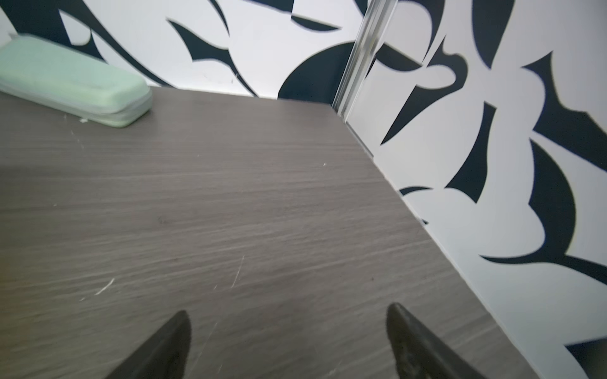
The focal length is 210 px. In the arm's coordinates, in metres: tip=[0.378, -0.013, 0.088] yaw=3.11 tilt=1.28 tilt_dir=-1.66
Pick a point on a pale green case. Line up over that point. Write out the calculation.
Pale green case: pixel (47, 74)
Going straight down, the gripper lands at: (268, 351)
Gap right in the picture ≈ -0.261 m
Gap up in the picture ≈ 0.213 m
Picture right, in the arm's axes = (cos(yaw), sin(yaw)) = (cos(3.11), sin(3.11)) = (-1.000, 0.032)
Picture up, in the arm's axes = (-sin(yaw), cos(yaw)) = (-0.032, -1.000)
Move = gap right * picture right + gap up * picture up = -0.261 * (-1.000, 0.032) + 0.213 * (-0.032, -1.000) = (0.254, -0.221) m
Target = tip + move = (0.378, -0.013) + (0.254, -0.221) = (0.632, -0.234) m
Distance to move = sqrt(0.254^2 + (-0.221)^2) = 0.337 m
Already lined up (within 0.02 m)? 0.337 >= 0.02, so no
